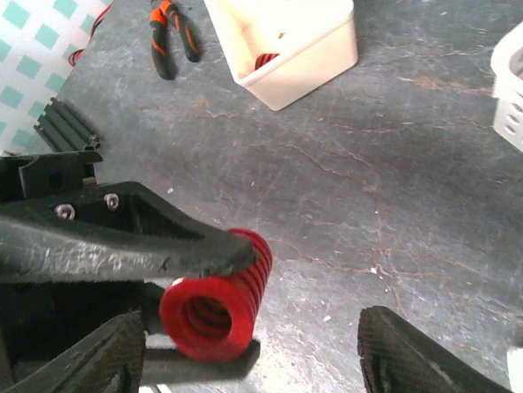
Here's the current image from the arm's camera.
the large red spring at pixel column 209, row 313 left or right of hand: left
the large red spring at pixel column 209, row 313 depth (from camera): 11 centimeters
